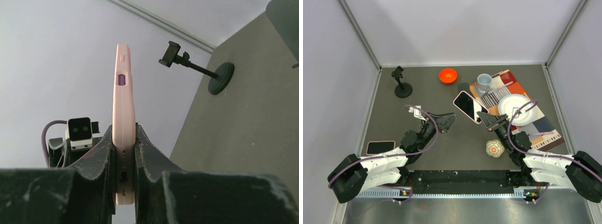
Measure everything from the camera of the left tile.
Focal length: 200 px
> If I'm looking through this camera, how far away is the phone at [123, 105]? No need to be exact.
roughly 12 cm
